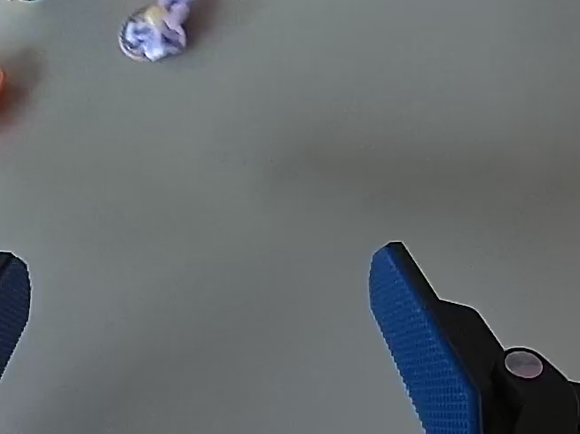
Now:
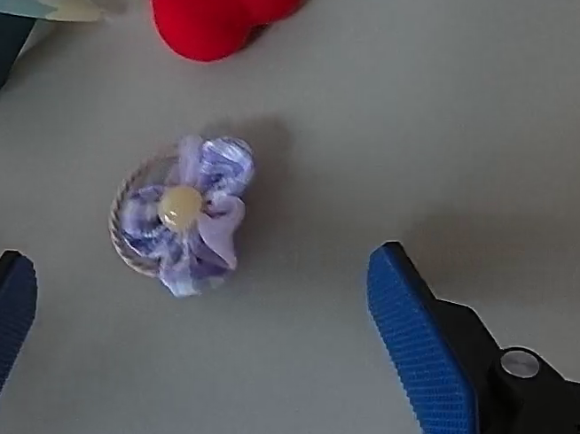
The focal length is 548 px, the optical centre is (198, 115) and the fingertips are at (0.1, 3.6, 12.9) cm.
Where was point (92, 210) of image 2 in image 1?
[107, 42]
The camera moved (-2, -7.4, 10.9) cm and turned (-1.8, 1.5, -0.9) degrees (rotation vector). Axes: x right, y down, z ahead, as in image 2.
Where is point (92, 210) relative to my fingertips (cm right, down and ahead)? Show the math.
In image 1: (107, 42)
Lens distortion: small
Without the rotation = (107, 42) rotated by (1.8, -1.5, 0.9) degrees = (93, 22)
Parallax in y = 22 - 210 = -188 px
Pixels from centre = 22 - 115 = -93 px
Depth = (focal length * move down - pixels from centre * move ahead) / parallax = (548 * (-7.4) - (-93) * 10.9) / (-188) = (-4055.2 - (-1013.7)) / (-188) = -3041.5 / (-188) = 16.2 cm
Right of the camera = (x - centre x) * depth / focal length = (92 - 198) * 16.2 / 548 = -3.1 cm
Down from the camera = (y - centre y) * depth / focal length = (210 - 115) * 16.2 / 548 = 2.8 cm
From the fingertips = (right, down, depth) - fingertips = (-3.1, 2.8, 16.2) - (0.1, 3.6, 12.9) = (-3.2, -0.8, 3.3) cm
Between the fingers? no
